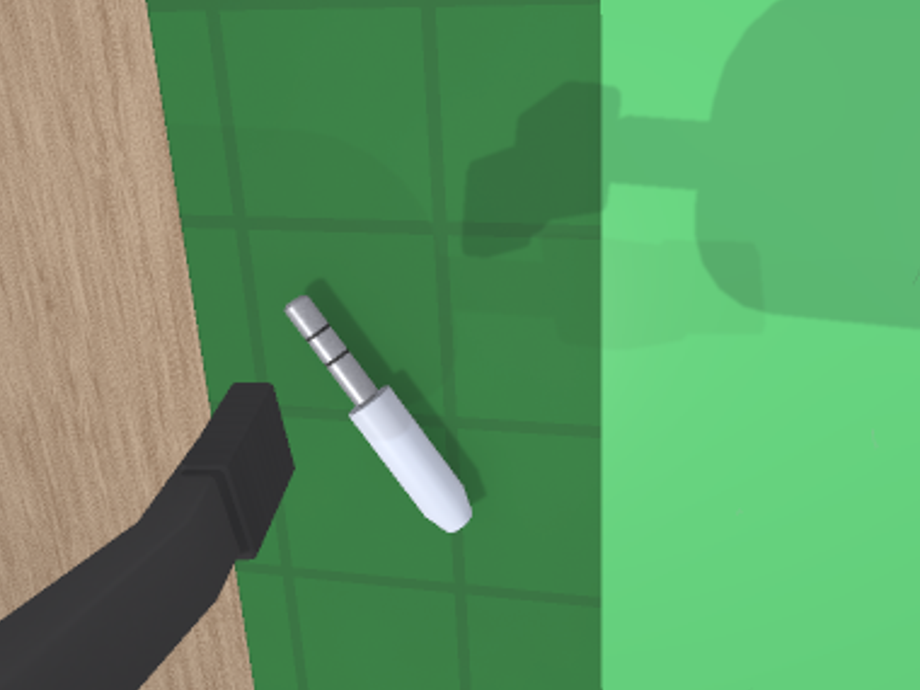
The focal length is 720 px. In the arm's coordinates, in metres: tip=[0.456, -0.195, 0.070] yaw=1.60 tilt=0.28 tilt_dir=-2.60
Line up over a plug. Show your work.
Plug: at (386, 424)
Going straight down, the gripper lands at: (634, 322)
Error right in the image ≈ -0.058 m
Error up in the image ≈ -0.025 m
Image right, in the arm's axes = (cos(yaw), sin(yaw)) = (cos(1.60), sin(1.60)) = (-0.029, 1.000)
Image up, in the arm's axes = (-sin(yaw), cos(yaw)) = (-1.000, -0.029)
Move = error right · image right + error up · image up = -0.058 · (-0.029, 1.000) + (-0.025) · (-1.000, -0.029) = (0.027, -0.057) m
Target = tip + move = (0.456, -0.195) + (0.027, -0.057) = (0.483, -0.252) m
Length of the move = √(0.027² + (-0.057)²) = 0.063 m
Lined up to begin with (within 0.02 m)? 0.063 ≥ 0.02, so no
